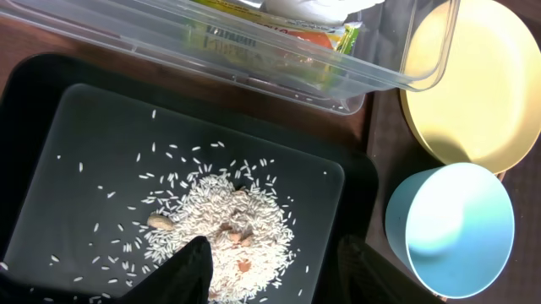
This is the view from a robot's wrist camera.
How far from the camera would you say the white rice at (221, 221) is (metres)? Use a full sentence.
Relative to the camera, the white rice at (221, 221) sits at a depth of 0.233m.

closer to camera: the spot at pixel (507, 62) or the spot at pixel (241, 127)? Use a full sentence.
Between the spot at pixel (507, 62) and the spot at pixel (241, 127), the one closer to the camera is the spot at pixel (241, 127).

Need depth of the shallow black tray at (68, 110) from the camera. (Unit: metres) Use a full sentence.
From the lens, the shallow black tray at (68, 110) is about 0.208m away.

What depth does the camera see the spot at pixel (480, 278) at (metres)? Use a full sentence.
The distance from the camera to the spot at pixel (480, 278) is 0.252m.

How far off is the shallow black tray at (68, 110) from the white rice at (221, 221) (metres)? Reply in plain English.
Straight-line distance, the white rice at (221, 221) to the shallow black tray at (68, 110): 0.148m.

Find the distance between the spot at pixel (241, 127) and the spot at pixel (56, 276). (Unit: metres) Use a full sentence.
From the spot at pixel (241, 127) to the spot at pixel (56, 276) it is 0.181m.

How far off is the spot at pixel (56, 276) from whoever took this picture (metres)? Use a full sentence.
The camera's distance to the spot at pixel (56, 276) comes out to 0.206m.

